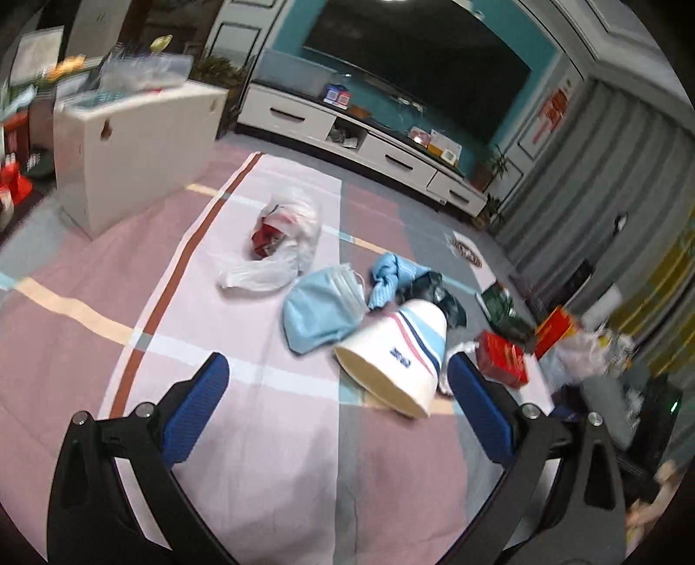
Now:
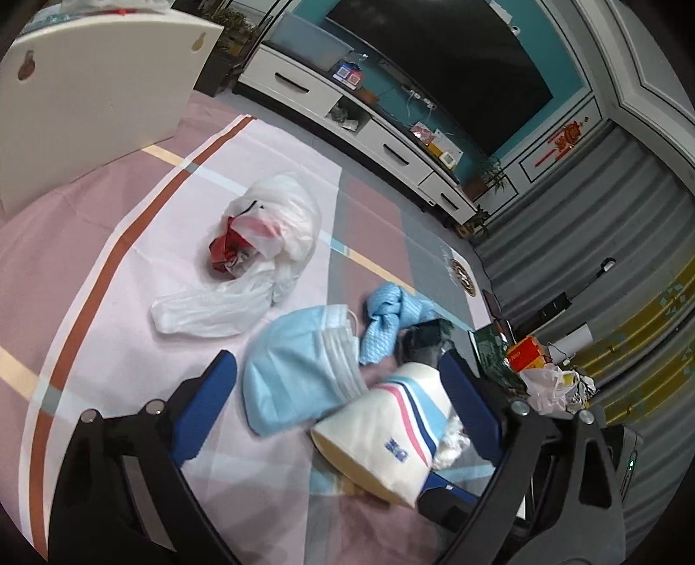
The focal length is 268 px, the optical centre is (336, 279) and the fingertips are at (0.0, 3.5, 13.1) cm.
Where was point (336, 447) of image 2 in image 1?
[353, 353]
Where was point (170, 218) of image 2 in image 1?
[219, 229]
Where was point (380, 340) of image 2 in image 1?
[383, 291]
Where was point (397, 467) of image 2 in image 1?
[403, 371]
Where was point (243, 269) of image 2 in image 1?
[275, 248]
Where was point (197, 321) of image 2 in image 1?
[250, 278]
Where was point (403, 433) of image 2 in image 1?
[404, 346]
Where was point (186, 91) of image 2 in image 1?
[210, 142]
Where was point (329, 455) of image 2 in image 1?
[351, 368]
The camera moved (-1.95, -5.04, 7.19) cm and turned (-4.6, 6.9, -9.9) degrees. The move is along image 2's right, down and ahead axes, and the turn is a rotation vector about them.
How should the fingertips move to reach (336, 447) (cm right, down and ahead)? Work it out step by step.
Match in image 1: (353, 353)
Lens distortion: too large to triangulate
Depth ≈ 12.1 cm
Right of the camera ≈ 0.0 cm
Down from the camera ≈ 8.8 cm
Offset = (right, down, depth) − fingertips = (0.0, 8.8, 12.1) − (0.0, 3.5, 13.1) = (0.0, 5.3, -1.0) cm
Between the fingers? no
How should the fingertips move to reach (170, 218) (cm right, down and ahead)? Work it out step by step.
Match in image 1: (219, 229)
Lens distortion: significant, but it mostly cancels in the depth
Corrected for the turn = (219, 229) rotated by (4.6, -6.9, 9.9) degrees = (189, 178)
Shift in y = 178 − 218 = -40 px
Pixels from centre = 178 − 279 = -101 px
Depth = (focal length × move down − pixels from centre × move ahead) ÷ shift = (268 × (-5.04) − (-101) × 7.19) ÷ (-40) = (-1350.72 − (-726.19)) ÷ (-40) = -624.53 ÷ (-40) = 15.6 cm
Right of the camera ≈ -11.5 cm
Down from the camera ≈ -4.2 cm
Offset = (right, down, depth) − fingertips = (-11.5, -4.2, 15.6) − (0.0, 3.5, 13.1) = (-11.5, -7.7, 2.5) cm
Between the fingers? no
